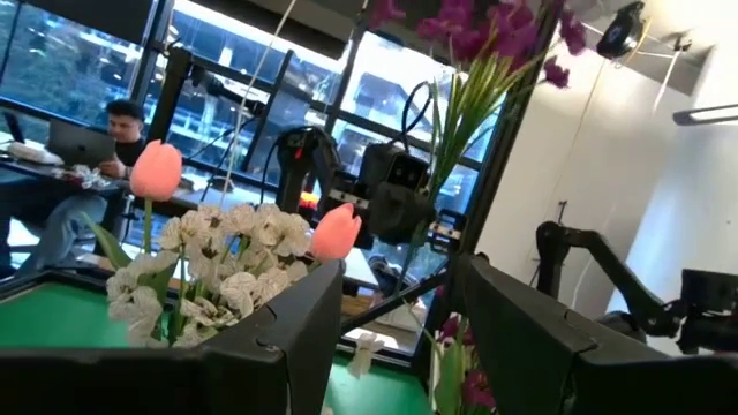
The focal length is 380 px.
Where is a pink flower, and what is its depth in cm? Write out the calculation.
Position in the image: (157, 167)
Opposite edges: (148, 197), (166, 144)
Size in pixels = sqrt((166 - 148)**2 + (197 - 144)**2) = 56 px
Physical size ~ 4.4 cm
Distance = focal length * physical size / size in pixels = 380 * 4.4 / 56 = 29.9 cm
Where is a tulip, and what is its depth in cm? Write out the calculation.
Position in the image: (337, 229)
Opposite edges: (323, 260), (350, 204)
Size in pixels = sqrt((350 - 323)**2 + (260 - 204)**2) = 62 px
Physical size ~ 5.0 cm
Distance = focal length * physical size / size in pixels = 380 * 5.0 / 62 = 30.6 cm
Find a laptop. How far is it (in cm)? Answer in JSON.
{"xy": [83, 145], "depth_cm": 204.6}
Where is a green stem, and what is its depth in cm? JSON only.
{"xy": [147, 201], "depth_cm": 29.3}
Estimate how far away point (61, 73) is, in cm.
287.3
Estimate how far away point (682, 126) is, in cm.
305.4
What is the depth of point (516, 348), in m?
0.08
